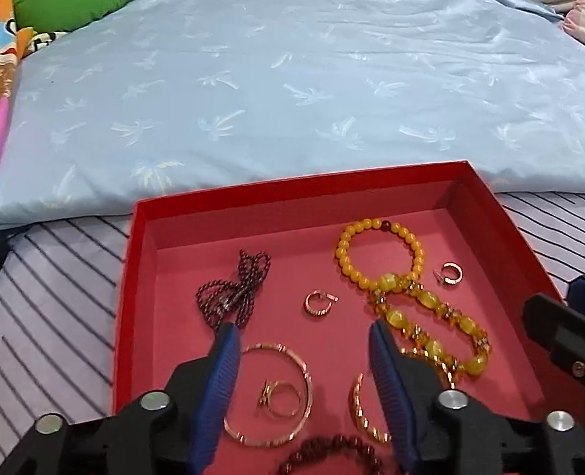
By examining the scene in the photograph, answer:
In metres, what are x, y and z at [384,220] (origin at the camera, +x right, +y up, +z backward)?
(0.069, 0.013, -0.273)

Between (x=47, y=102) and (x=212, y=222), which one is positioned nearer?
(x=212, y=222)

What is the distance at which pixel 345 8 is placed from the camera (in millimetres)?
565

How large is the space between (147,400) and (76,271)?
0.224m

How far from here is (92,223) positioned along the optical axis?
28.3 cm

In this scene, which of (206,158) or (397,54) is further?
(397,54)

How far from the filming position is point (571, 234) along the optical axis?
0.865ft

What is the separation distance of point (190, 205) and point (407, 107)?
0.736 ft

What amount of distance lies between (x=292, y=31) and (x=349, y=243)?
0.366 metres

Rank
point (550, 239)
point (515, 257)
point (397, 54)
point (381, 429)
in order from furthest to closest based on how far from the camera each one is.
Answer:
point (397, 54), point (550, 239), point (515, 257), point (381, 429)

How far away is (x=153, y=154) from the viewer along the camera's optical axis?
0.280 meters

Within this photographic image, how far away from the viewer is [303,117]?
31.6cm

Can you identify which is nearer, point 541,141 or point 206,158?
point 206,158

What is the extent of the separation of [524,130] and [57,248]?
44.8 cm

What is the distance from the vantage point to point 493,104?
34.3 centimetres

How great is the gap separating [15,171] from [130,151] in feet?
0.420

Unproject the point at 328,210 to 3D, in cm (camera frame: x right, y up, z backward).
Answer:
(2.5, 1.9, -25.9)

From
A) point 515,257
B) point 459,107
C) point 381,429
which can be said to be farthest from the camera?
point 459,107

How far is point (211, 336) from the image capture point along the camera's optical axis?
0.718 ft

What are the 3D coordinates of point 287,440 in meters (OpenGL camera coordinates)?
(-0.003, -0.107, -0.176)

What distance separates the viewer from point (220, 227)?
0.253 meters

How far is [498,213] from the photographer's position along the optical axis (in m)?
0.223

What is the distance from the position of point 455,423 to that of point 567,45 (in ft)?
2.981
